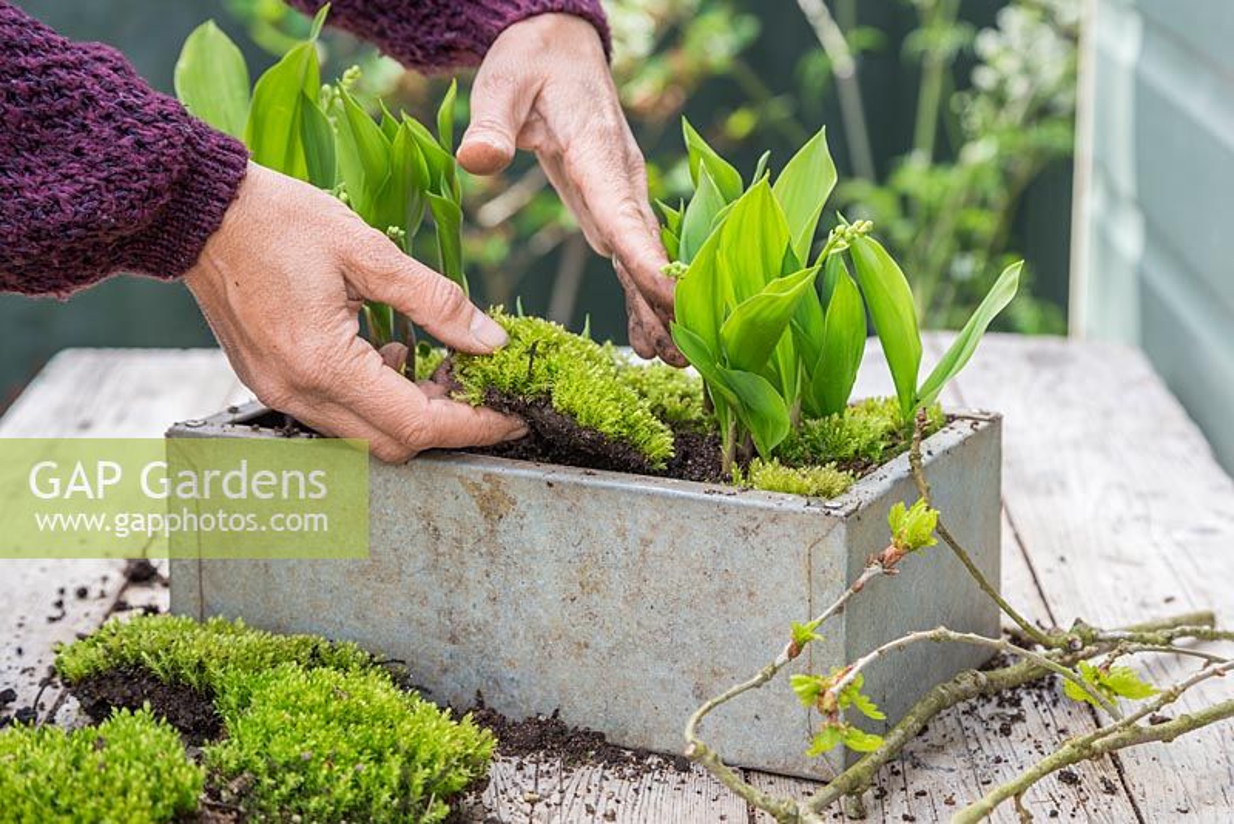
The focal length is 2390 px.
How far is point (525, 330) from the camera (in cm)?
129.5
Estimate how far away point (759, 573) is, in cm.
118.6
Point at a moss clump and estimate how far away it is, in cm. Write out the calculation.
Pixel: (198, 650)
Opposite edges: (62, 650), (370, 656)
Span in pixels = √((370 - 62)² + (656 - 650)²) = 308 px
Actual span ≈ 16.3 cm
Depth = focal length × actual span / span in pixels = 2390 × 16.3 / 308 = 126.5 cm
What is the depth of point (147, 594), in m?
1.471
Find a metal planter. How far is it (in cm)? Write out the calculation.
Pixel: (631, 587)
Opposite edges: (175, 587), (995, 580)
Span in pixels = √((995 - 175)² + (587 - 580)²) = 820 px
Actual span ≈ 42.5 cm
Depth = focal length × actual span / span in pixels = 2390 × 42.5 / 820 = 123.9 cm
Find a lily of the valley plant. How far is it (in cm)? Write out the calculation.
Pixel: (793, 300)
Opposite edges: (660, 204), (920, 408)
Span in pixels = √((920 - 660)² + (408 - 204)²) = 330 px
Actual span ≈ 17.3 cm
Depth = focal length × actual span / span in pixels = 2390 × 17.3 / 330 = 125.3 cm
